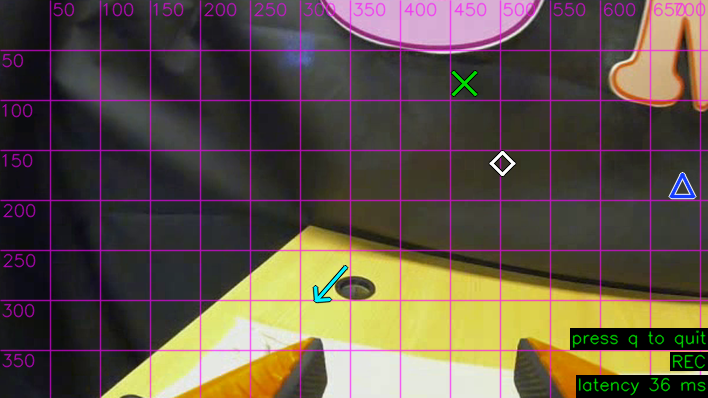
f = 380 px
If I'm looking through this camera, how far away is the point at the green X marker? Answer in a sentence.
From the lens, the point at the green X marker is about 370 mm away.
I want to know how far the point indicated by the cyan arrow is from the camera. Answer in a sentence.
The point indicated by the cyan arrow has a depth from the camera of 467 mm.
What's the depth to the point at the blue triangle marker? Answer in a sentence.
The camera sees the point at the blue triangle marker at a depth of 331 mm.
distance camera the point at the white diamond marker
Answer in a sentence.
The picture puts the point at the white diamond marker at a depth of 410 mm.
